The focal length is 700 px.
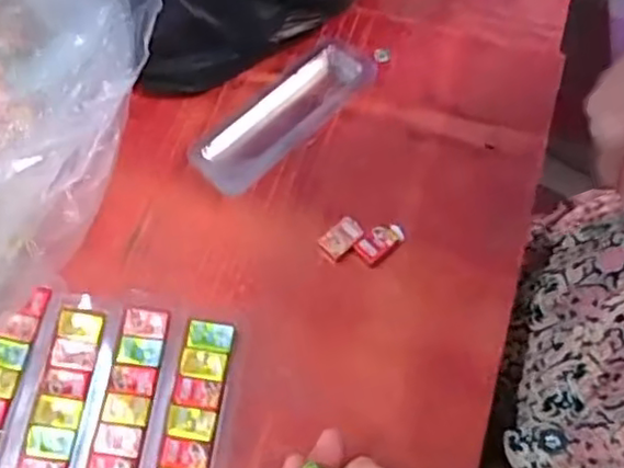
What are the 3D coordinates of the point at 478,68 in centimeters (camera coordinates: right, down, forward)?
(11.3, -11.3, 50.0)

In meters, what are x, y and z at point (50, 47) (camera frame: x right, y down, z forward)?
(-0.151, -0.108, 0.400)

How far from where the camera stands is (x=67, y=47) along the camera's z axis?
1.310ft

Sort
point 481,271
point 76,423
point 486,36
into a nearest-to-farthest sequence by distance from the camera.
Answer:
point 76,423 → point 481,271 → point 486,36

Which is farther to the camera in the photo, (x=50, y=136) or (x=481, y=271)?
(x=481, y=271)

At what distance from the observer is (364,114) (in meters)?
0.48

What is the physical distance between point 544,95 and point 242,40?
0.20 m

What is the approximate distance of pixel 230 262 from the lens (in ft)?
1.42

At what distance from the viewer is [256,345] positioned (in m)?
0.41

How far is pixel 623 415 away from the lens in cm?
39.2

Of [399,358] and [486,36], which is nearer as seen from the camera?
[399,358]

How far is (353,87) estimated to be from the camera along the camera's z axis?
19.19 inches

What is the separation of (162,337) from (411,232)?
0.17m

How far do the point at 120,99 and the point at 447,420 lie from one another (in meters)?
0.26

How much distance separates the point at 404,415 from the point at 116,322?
0.571 feet

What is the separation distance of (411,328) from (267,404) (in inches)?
3.81

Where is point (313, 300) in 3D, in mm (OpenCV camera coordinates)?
(0, 40, 425)

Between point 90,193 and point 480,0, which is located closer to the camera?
point 90,193

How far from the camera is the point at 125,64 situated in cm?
40.0

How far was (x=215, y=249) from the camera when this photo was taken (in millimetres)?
436

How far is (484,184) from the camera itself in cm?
46.1

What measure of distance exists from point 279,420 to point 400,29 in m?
0.29

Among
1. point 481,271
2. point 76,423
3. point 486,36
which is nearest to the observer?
point 76,423
